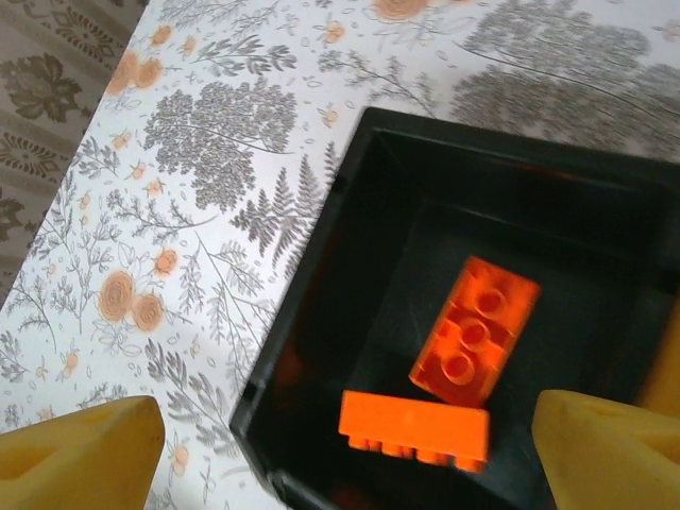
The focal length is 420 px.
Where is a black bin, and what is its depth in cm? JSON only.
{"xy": [430, 193], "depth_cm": 21.6}
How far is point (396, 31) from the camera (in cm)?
26.7
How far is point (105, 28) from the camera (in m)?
0.45
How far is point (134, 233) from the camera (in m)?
0.33
